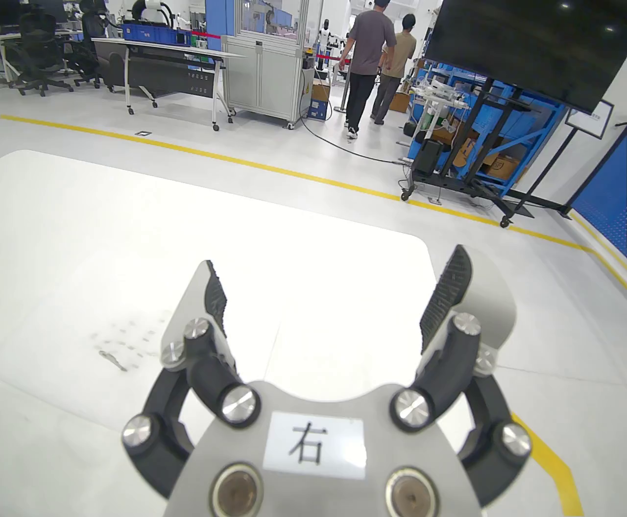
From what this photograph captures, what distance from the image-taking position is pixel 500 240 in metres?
1.867

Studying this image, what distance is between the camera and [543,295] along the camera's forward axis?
144.7cm

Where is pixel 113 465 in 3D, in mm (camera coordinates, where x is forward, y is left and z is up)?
(184, 186, -204)

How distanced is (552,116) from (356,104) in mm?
2113

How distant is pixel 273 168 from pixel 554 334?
7.851 feet

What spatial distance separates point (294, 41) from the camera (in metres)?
2.694

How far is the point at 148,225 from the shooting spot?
1.351 feet

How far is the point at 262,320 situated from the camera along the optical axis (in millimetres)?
316

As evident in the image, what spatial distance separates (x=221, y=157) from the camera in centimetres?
229.4

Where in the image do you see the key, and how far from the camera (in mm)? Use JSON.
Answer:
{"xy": [112, 360], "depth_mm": 246}

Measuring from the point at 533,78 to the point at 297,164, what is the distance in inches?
79.37

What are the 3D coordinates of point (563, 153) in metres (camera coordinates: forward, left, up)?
(2.268, -2.550, 0.923)

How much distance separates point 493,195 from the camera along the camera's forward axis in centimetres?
226.8

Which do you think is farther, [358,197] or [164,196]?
[358,197]

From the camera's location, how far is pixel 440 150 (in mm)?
2167

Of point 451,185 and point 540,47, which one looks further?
point 451,185

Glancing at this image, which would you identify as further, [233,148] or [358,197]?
[233,148]

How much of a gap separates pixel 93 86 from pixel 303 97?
347.6 centimetres
